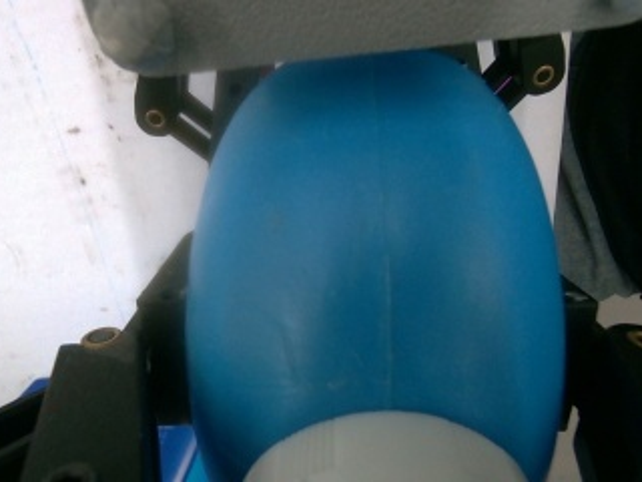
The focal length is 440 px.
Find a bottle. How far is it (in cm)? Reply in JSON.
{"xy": [378, 272], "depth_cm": 6.4}
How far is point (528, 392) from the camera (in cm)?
6.3
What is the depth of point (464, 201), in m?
0.07
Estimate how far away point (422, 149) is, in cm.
6.7
